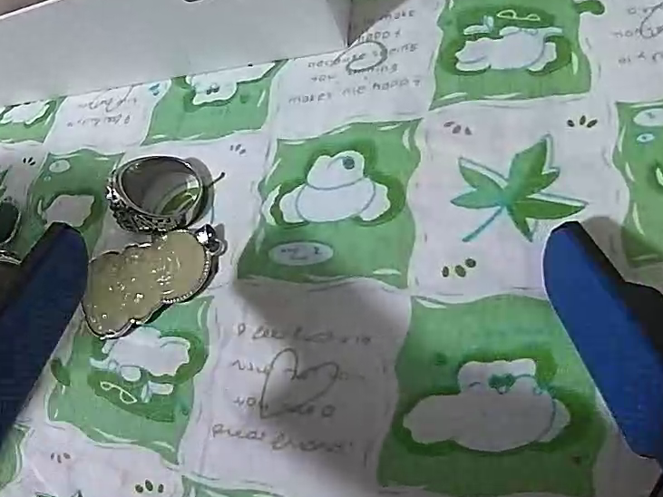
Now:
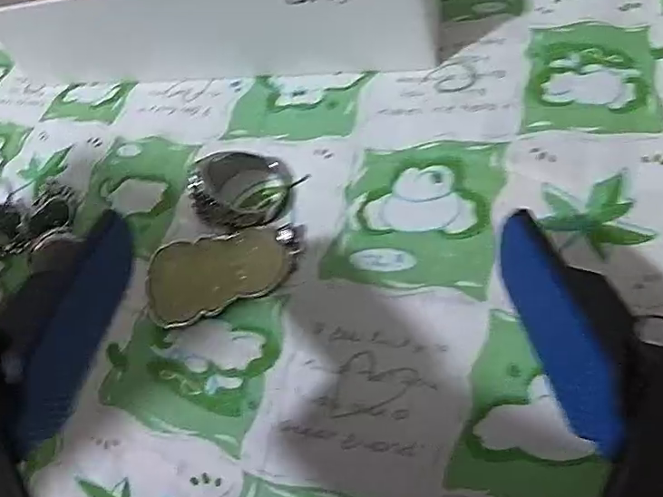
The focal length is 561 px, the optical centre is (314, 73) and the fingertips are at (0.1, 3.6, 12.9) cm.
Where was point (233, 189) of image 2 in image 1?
[155, 194]
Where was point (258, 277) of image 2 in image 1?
[181, 282]
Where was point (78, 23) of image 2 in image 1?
[4, 44]
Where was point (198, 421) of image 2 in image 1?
[137, 429]
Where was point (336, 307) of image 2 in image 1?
[257, 306]
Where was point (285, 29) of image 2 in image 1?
[196, 26]
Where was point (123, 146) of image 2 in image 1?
[54, 162]
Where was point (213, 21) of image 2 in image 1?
[129, 26]
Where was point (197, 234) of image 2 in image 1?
[123, 243]
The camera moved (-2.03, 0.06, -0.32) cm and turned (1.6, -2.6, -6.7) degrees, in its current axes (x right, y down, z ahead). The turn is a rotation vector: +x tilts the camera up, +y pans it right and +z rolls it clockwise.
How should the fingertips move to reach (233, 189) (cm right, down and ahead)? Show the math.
In image 1: (155, 194)
Lens distortion: too large to triangulate
Depth ≈ 16.5 cm
Right of the camera = (x - centre x) · depth / focal length = (233 - 314) · 16.5 / 561 = -2.4 cm
Down from the camera = (y - centre y) · depth / focal length = (189 - 73) · 16.5 / 561 = 3.4 cm
From the fingertips = (right, down, depth) - fingertips = (-2.4, 3.4, 16.5) - (0.1, 3.6, 12.9) = (-2.5, -0.2, 3.6) cm
Would closing now pinch that exact spot? no
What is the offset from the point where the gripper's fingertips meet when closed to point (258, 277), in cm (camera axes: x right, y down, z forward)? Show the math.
In image 1: (181, 282)
Lens distortion: too large to triangulate
Depth ≈ 14.1 cm
Right of the camera ≈ -1.5 cm
Down from the camera ≈ 5.4 cm
From the fingertips = (right, down, depth) - fingertips = (-1.5, 5.4, 14.1) - (0.1, 3.6, 12.9) = (-1.6, 1.8, 1.2) cm
Would closing now pinch that exact spot? no
